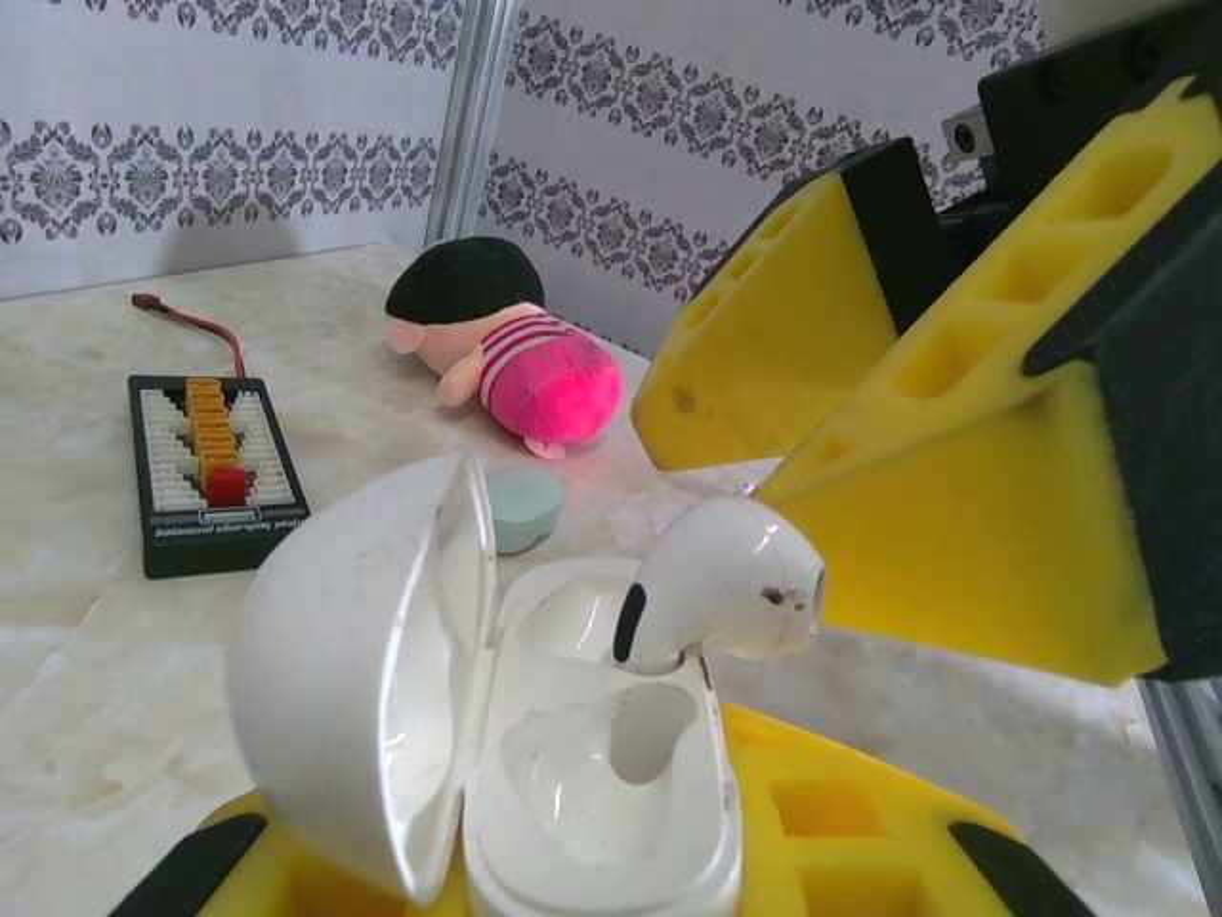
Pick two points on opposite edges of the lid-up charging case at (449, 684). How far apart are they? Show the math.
Actual span ≈ 3.9 cm
Opposite edges: (230, 684), (709, 684)
Span in pixels = 709 − 230 = 479 px
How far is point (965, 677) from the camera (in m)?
0.407
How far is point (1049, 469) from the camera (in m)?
0.064
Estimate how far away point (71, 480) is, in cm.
34.1
